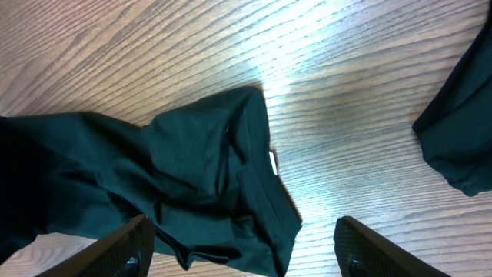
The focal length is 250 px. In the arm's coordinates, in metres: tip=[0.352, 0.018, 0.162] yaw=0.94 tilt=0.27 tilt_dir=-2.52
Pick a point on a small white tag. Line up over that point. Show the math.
Small white tag: at (272, 156)
Where the gripper would land: (288, 117)
Gap right in the picture ≈ -0.014 m
Gap up in the picture ≈ -0.045 m
Picture right, in the arm's axes = (cos(yaw), sin(yaw)) = (cos(0.94), sin(0.94)) = (0.590, 0.808)
Picture up, in the arm's axes = (-sin(yaw), cos(yaw)) = (-0.808, 0.590)
Move = gap right · picture right + gap up · picture up = -0.014 · (0.590, 0.808) + (-0.045) · (-0.808, 0.590) = (0.028, -0.038) m
Goal = tip + move = (0.352, 0.018) + (0.028, -0.038) = (0.380, -0.020) m
Distance to move = √(0.028² + (-0.038)²) = 0.047 m
Already lined up (within 0.02 m)? 0.047 ≥ 0.02, so no
